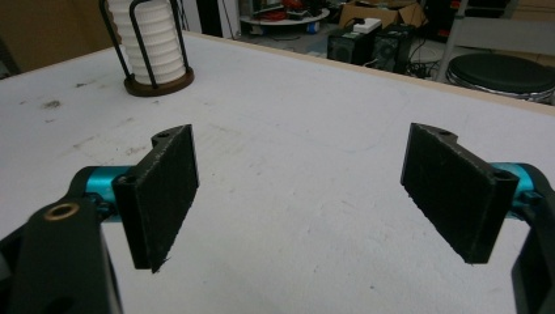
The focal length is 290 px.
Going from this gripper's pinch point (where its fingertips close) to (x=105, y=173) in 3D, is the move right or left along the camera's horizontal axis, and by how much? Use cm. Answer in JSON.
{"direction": "left", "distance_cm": 5.8}

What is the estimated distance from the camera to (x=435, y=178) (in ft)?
0.30

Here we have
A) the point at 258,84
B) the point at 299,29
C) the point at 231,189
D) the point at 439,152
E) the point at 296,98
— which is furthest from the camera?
the point at 299,29

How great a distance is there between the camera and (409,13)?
230.1 cm

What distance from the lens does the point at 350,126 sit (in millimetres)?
334

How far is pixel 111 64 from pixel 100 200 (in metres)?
0.56

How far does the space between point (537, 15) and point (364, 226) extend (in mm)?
2227

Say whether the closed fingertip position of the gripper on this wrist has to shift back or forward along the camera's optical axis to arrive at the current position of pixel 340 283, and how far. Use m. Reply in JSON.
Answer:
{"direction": "forward", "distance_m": 0.074}

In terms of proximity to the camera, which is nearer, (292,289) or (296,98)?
(292,289)

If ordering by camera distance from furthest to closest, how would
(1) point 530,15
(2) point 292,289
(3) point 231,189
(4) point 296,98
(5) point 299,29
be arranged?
(5) point 299,29, (1) point 530,15, (4) point 296,98, (3) point 231,189, (2) point 292,289

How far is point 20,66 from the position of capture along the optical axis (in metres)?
1.43

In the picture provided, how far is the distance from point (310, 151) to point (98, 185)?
0.24 meters

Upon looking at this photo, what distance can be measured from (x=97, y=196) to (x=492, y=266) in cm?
23.5

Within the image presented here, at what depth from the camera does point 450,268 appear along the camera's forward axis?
0.19 meters

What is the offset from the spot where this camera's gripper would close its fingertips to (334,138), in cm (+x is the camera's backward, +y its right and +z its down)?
(-20.4, 5.4, -2.7)

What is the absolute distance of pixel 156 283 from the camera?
0.19 meters

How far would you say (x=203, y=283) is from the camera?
191 millimetres

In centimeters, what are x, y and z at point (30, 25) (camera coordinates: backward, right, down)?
(-139.4, -121.4, -64.6)

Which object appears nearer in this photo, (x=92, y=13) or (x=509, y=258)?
(x=509, y=258)

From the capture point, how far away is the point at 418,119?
0.34m

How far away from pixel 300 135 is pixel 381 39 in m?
1.55

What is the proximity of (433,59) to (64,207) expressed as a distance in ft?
8.42

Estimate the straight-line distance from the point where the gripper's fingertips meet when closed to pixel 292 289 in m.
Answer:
0.11

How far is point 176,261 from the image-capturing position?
205 mm

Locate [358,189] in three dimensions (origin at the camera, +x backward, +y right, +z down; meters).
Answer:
(-0.254, 0.072, 0.029)

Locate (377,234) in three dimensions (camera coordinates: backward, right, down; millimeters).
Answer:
(-215, 76, 59)
